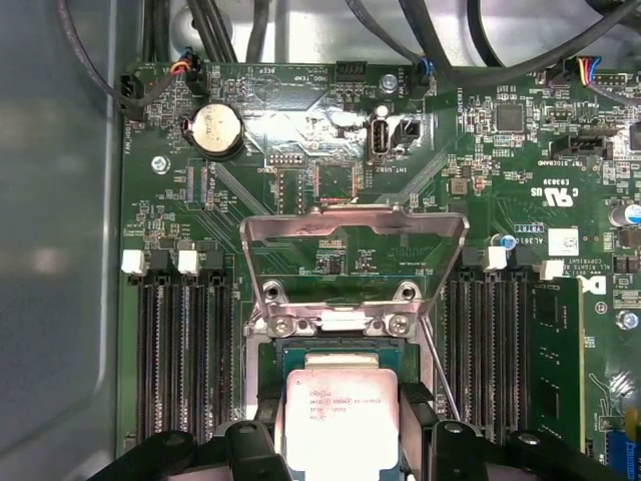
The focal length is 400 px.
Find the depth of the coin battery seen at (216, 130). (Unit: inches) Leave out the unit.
6.3

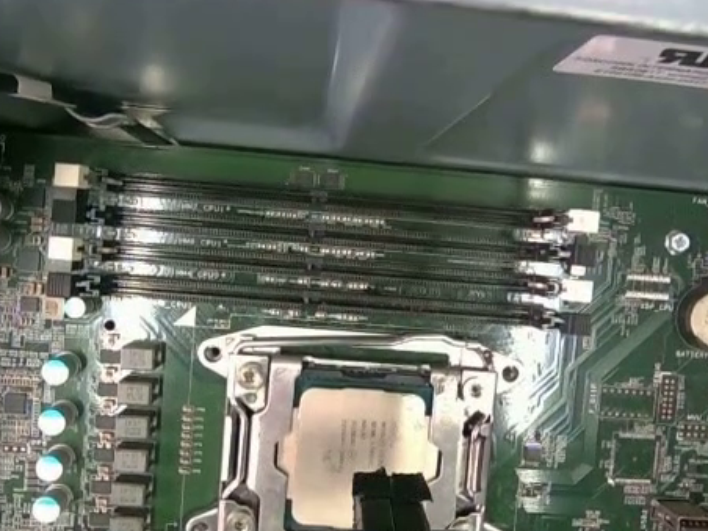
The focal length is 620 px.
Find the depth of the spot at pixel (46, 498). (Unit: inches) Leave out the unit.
7.3

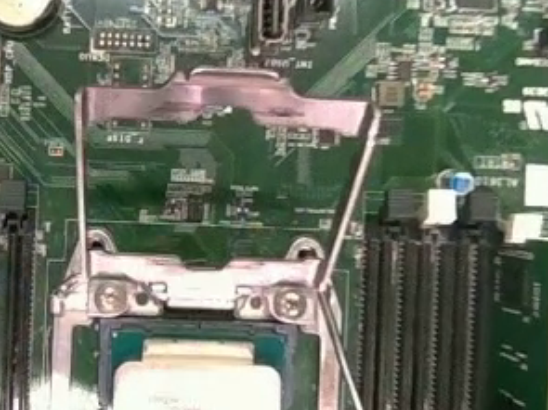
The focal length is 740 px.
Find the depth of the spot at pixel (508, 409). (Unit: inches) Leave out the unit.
7.6

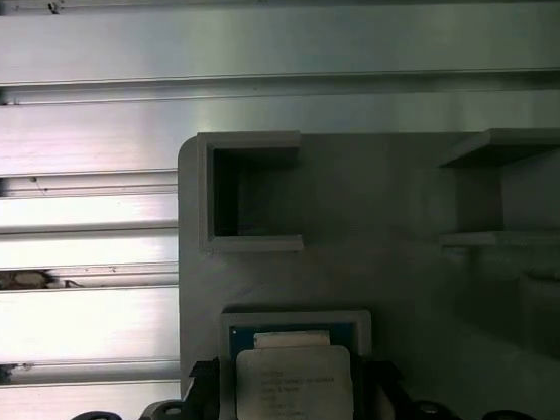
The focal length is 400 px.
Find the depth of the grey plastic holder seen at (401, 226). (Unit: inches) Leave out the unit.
6.5

